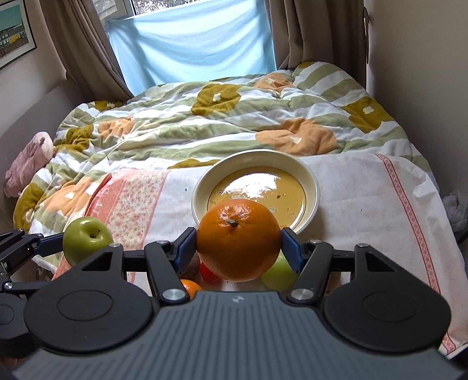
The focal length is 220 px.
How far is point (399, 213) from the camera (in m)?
0.288
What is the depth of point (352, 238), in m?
0.285
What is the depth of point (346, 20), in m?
0.937
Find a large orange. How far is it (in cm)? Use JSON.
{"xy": [237, 239], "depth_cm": 12.0}
